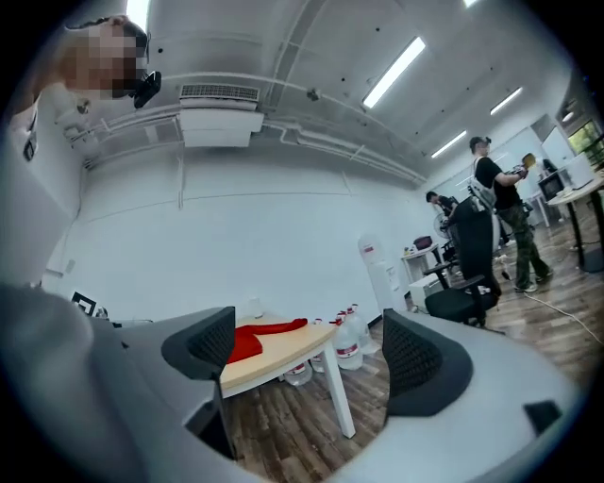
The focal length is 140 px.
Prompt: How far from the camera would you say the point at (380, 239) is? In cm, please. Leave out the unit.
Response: 243.0

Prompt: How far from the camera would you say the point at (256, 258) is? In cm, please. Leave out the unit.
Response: 148.8

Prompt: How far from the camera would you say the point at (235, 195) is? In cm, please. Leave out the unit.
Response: 163.2

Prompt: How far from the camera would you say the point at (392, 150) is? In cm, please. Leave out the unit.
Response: 322.4

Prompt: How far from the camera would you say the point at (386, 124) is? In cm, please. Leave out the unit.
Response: 260.3

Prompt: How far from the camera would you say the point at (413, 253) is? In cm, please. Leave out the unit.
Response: 238.9

